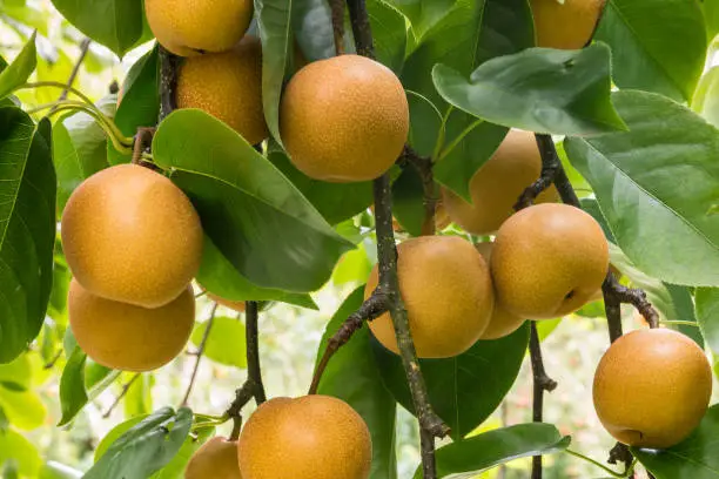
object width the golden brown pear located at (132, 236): 72 millimeters.
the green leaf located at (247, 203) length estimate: 114 millimeters.
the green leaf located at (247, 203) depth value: 674 millimeters.
